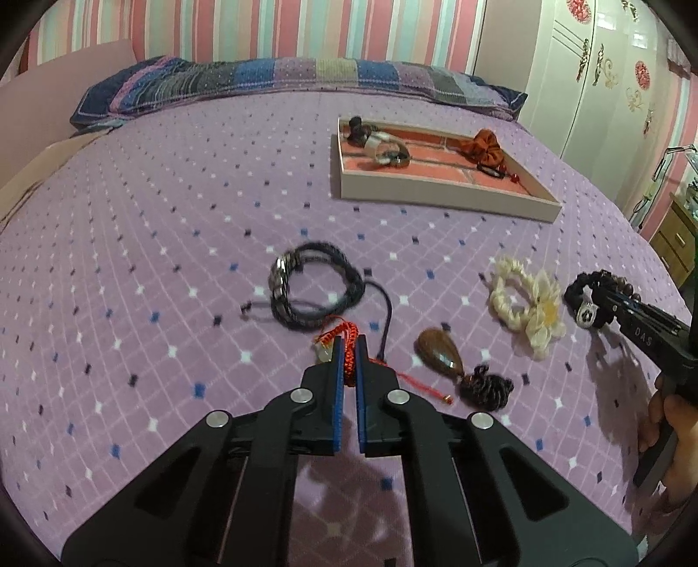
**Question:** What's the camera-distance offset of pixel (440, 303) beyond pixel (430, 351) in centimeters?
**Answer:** Roughly 4.0 cm farther from the camera.

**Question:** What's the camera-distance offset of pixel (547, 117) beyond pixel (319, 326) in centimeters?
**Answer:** Roughly 74.5 cm farther from the camera.

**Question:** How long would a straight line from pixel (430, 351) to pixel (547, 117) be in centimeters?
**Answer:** Roughly 151.0 cm in a straight line.

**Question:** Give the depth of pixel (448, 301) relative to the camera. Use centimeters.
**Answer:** It's roughly 19.9 cm from the lens.

